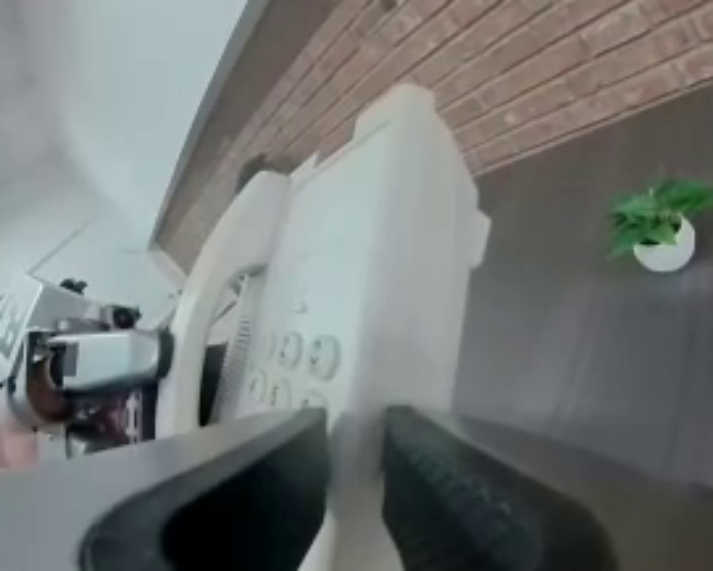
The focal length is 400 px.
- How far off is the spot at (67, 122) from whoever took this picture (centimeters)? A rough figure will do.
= 267
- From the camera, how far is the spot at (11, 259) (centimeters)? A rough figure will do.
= 367
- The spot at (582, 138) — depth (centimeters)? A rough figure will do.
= 67
